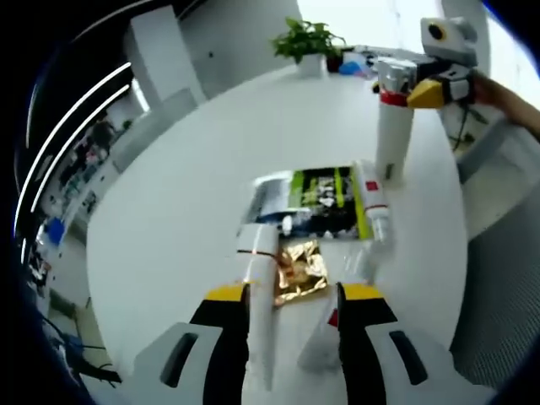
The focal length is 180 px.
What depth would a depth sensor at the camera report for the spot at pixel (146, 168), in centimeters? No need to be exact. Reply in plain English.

Around 49 cm.

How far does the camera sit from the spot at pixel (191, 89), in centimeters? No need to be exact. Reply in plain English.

The camera is 195 cm from the spot at pixel (191, 89).

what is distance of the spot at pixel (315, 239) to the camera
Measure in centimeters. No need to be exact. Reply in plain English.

Around 20 cm.

